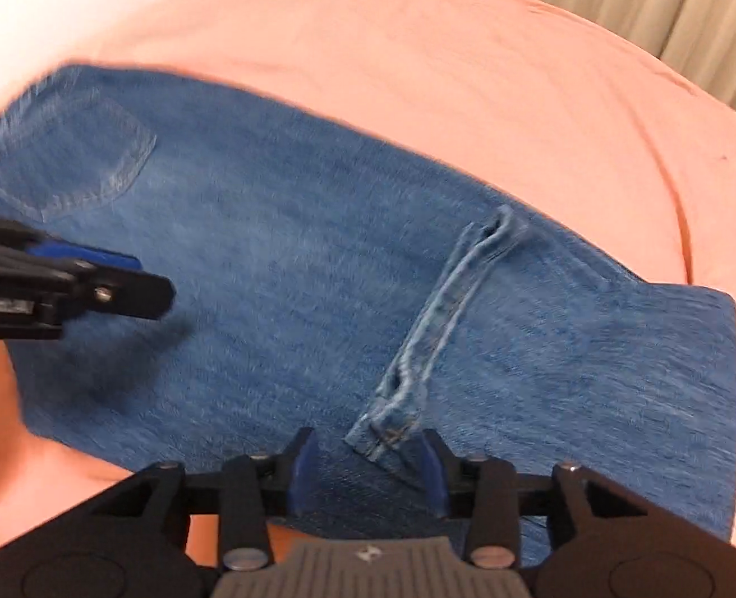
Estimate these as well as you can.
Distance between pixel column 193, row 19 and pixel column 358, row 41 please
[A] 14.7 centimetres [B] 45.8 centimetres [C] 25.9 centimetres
C
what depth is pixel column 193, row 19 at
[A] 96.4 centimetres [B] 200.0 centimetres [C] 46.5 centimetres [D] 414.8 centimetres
C
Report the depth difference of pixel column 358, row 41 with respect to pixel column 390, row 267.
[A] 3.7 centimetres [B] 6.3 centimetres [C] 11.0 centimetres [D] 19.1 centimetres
D
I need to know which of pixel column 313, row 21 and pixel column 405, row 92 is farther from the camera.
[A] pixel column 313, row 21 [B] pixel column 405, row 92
A
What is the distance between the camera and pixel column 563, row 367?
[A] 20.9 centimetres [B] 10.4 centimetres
A
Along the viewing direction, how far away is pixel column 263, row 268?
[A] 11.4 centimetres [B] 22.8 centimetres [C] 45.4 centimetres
B
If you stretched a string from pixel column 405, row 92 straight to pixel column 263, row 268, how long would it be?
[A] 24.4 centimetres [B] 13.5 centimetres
A
